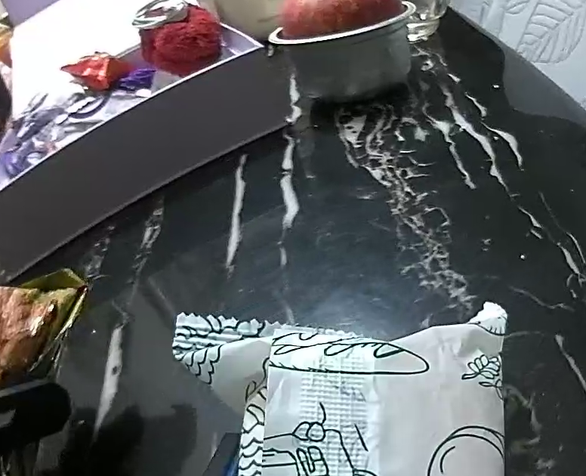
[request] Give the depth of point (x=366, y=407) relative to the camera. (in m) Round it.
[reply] 0.08 metres
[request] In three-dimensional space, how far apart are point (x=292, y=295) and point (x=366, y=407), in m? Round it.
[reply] 0.10 metres
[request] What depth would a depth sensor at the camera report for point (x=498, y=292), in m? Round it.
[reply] 0.16 metres
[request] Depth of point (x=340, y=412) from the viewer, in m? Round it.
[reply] 0.08 metres
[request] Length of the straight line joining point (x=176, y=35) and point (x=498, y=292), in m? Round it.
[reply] 0.30 metres
